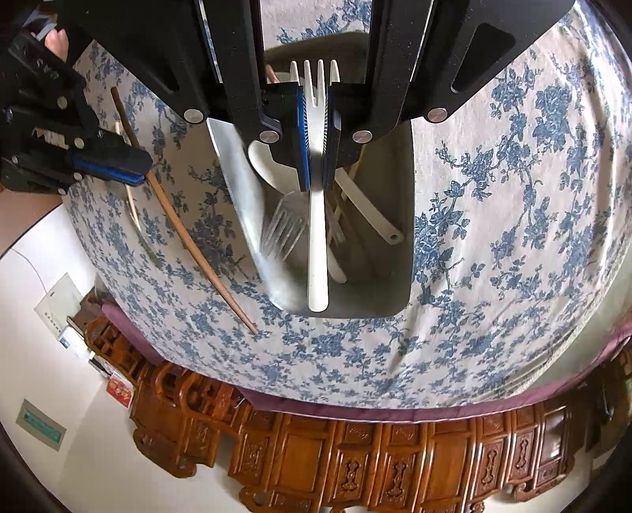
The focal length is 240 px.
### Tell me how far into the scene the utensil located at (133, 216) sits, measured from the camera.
Relative to the camera, the utensil located at (133, 216) sits at a depth of 0.267 m.

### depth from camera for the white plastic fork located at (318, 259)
The white plastic fork located at (318, 259) is at a depth of 0.113 m.

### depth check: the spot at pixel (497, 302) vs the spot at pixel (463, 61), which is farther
Depth comparison of the spot at pixel (497, 302) and the spot at pixel (463, 61): the farther is the spot at pixel (497, 302).

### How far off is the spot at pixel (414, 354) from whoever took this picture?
The spot at pixel (414, 354) sits 0.304 m from the camera.

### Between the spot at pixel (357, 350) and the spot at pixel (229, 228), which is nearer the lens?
Of the spot at pixel (229, 228) and the spot at pixel (357, 350), the shallower in depth is the spot at pixel (229, 228).

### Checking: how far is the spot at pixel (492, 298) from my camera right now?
The spot at pixel (492, 298) appears at a camera distance of 0.222 m.

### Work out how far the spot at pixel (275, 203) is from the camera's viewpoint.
The camera sees the spot at pixel (275, 203) at a depth of 0.215 m.

